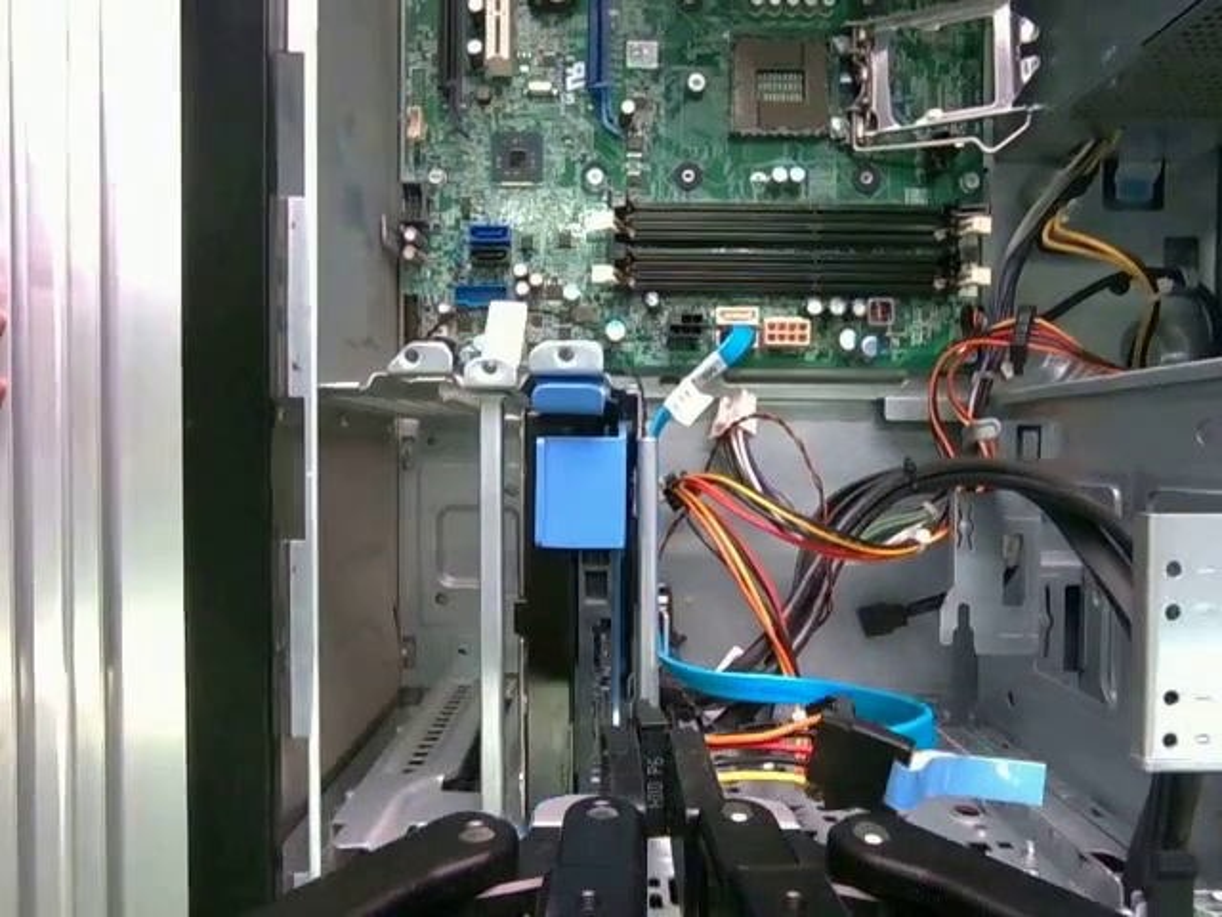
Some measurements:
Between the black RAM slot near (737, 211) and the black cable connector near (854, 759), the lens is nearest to the black cable connector.
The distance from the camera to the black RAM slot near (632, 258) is 309mm.
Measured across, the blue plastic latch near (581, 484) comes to 22mm.
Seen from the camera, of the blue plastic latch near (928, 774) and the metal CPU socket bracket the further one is the metal CPU socket bracket.
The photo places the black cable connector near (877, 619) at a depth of 334mm.
